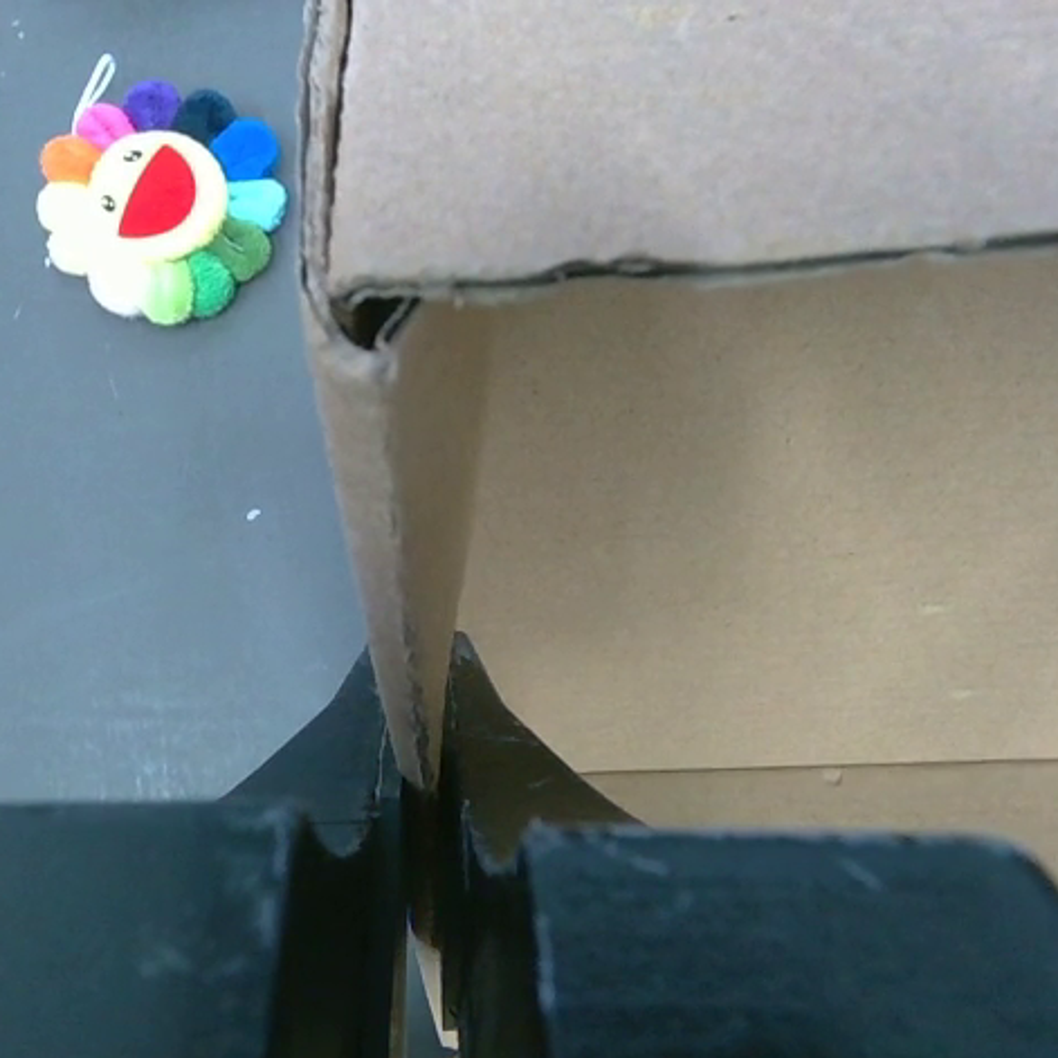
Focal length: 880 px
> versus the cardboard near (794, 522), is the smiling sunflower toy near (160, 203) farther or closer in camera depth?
farther
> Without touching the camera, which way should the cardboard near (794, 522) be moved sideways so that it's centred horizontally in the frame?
left
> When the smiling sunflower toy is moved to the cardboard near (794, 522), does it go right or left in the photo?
right
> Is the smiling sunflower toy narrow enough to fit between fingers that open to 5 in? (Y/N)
Y
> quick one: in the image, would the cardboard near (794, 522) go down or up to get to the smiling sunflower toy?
up
